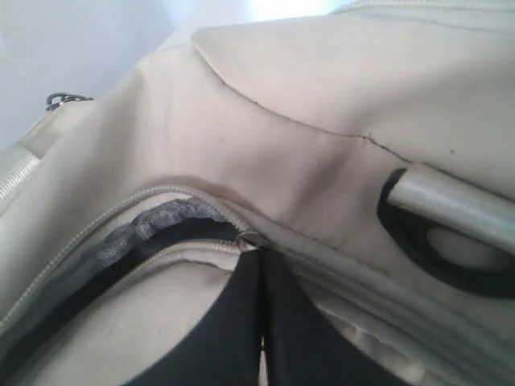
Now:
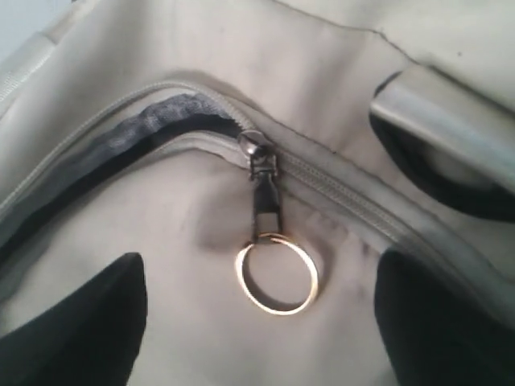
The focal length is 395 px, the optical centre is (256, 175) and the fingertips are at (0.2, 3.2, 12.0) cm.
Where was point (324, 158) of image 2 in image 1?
[325, 255]
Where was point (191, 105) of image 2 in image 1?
[184, 210]
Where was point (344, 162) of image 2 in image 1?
[347, 258]
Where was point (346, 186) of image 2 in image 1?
[350, 281]
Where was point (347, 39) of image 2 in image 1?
[340, 144]
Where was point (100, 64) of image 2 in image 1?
[90, 175]
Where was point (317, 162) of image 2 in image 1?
[318, 258]
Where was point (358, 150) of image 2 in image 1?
[360, 246]
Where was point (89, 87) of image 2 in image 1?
[78, 199]
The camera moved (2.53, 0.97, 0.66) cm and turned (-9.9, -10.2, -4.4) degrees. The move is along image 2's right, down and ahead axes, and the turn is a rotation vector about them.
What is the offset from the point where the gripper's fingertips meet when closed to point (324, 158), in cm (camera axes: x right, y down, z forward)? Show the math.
Same point in image 1: (325, 255)
Lens distortion: small
Corrected for the turn = (325, 255) rotated by (9.9, 10.2, 4.4) degrees = (394, 196)
Disparity in x = 394 - 324 = 70 px
Pixels from centre = 394 - 256 = 138 px
Depth = (focal length * move right - pixels from centre * move ahead) / disparity = (395 * 2.53 - 138 * 0.66) / 70 = (999.35 - 91.08) / 70 = 908.27 / 70 = 13.0 cm
Right of the camera = (x - centre x) * depth / focal length = (324 - 256) * 13.0 / 395 = 2.2 cm
Down from the camera = (y - centre y) * depth / focal length = (158 - 175) * 13.0 / 395 = -0.6 cm
Offset = (right, down, depth) - fingertips = (2.2, -0.6, 13.0) - (0.2, 3.2, 12.0) = (2.0, -3.8, 1.0) cm
Is that point where the fingertips would close? no
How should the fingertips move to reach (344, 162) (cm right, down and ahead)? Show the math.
Same point in image 1: (347, 258)
Lens distortion: small
Corrected for the turn = (347, 258) rotated by (9.9, 10.2, 4.4) degrees = (418, 201)
Disparity in x = 418 - 344 = 74 px
Pixels from centre = 418 - 256 = 162 px
Depth = (focal length * move right - pixels from centre * move ahead) / disparity = (395 * 2.53 - 162 * 0.66) / 74 = (999.35 - 106.92) / 74 = 892.43 / 74 = 12.1 cm
Right of the camera = (x - centre x) * depth / focal length = (344 - 256) * 12.1 / 395 = 2.7 cm
Down from the camera = (y - centre y) * depth / focal length = (162 - 175) * 12.1 / 395 = -0.4 cm
Offset = (right, down, depth) - fingertips = (2.7, -0.4, 12.1) - (0.2, 3.2, 12.0) = (2.5, -3.6, 0.1) cm
Is that point where the fingertips would close? no
